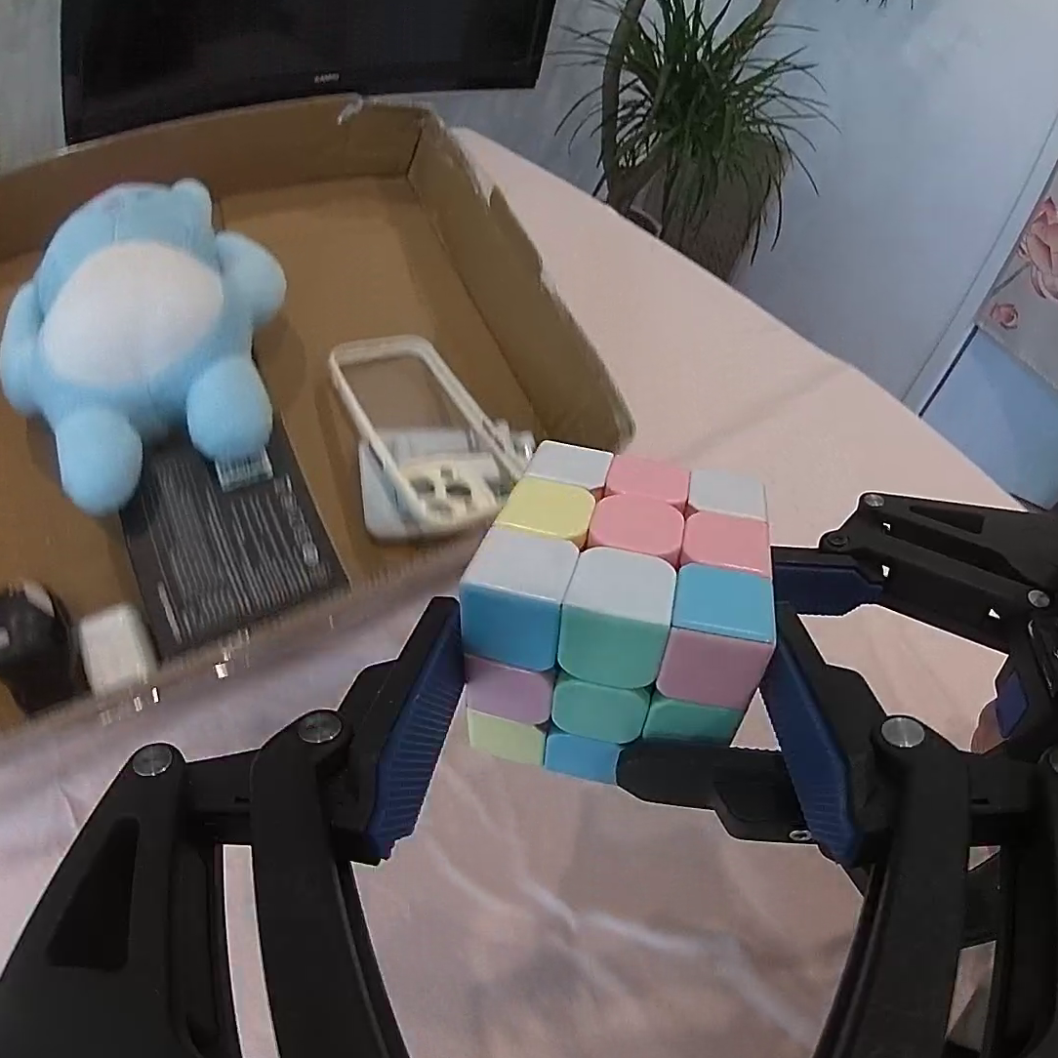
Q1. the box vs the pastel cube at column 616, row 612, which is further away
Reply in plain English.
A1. It would be the box.

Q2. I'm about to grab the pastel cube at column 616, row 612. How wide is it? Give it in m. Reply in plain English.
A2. I'd put it at 0.018 m.

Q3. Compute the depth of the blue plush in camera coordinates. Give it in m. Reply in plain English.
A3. I'd say 0.198 m.

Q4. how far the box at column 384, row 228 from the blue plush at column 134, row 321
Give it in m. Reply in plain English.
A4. About 0.238 m.

